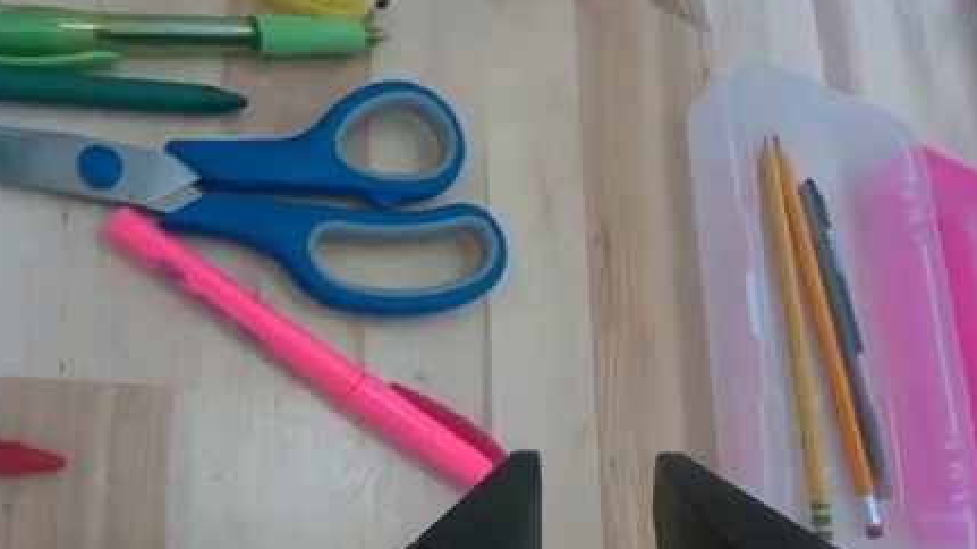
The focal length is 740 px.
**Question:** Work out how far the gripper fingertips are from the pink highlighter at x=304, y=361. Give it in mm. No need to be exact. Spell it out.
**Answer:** One hundred eighteen millimetres.

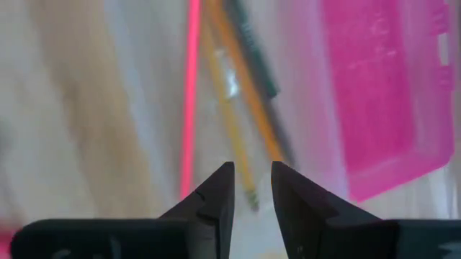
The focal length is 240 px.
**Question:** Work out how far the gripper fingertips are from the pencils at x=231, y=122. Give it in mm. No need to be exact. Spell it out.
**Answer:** Eighty-three millimetres.

